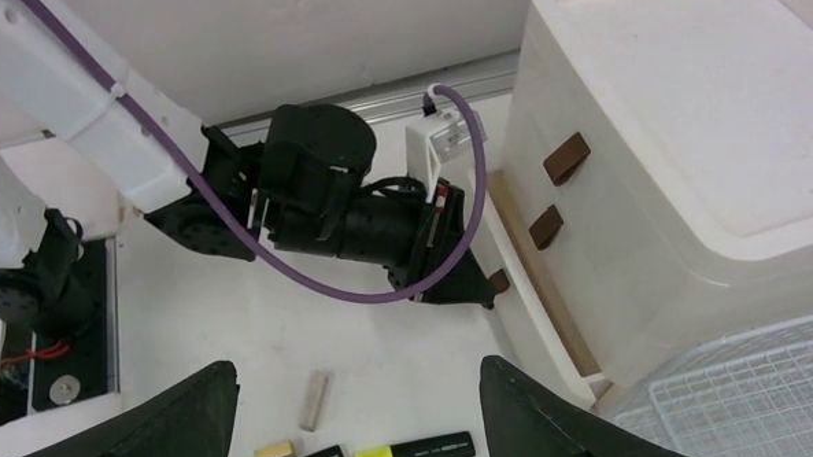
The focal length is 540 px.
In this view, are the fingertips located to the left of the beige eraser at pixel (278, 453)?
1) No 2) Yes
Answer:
1
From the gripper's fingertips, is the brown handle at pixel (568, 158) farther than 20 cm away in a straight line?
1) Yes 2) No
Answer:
1
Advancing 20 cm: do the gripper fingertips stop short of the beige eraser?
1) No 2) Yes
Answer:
1
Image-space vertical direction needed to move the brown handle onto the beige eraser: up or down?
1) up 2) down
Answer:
2
